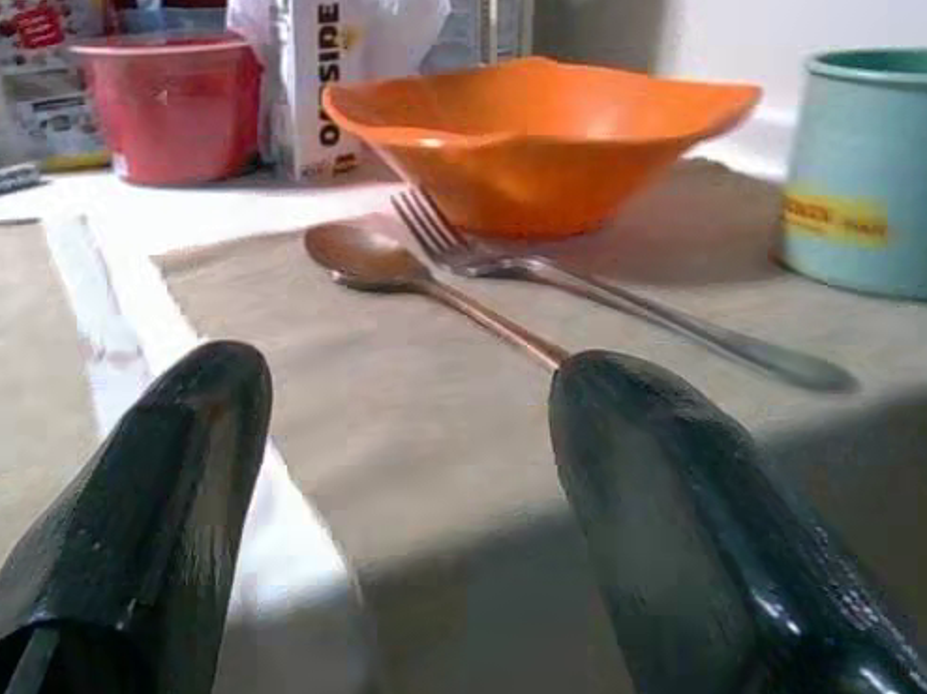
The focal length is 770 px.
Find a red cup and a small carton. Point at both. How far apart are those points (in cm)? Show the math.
Red cup: at (179, 98), depth ≈ 42.0 cm
Small carton: at (316, 4), depth ≈ 40.2 cm
Difference across the image ≈ 8.9 cm
Depth difference = 42.0 − 40.2 = 1.8 cm
Straight-line distance = √(difference across the image² + depth difference²) = √(8.9² + 1.8²) = 9.1 cm
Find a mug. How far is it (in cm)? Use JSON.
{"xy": [866, 194], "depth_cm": 26.0}
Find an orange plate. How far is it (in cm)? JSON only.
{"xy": [507, 156], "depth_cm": 27.9}
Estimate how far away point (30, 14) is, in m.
0.453
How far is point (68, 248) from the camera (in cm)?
35.4
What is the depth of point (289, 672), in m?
0.167
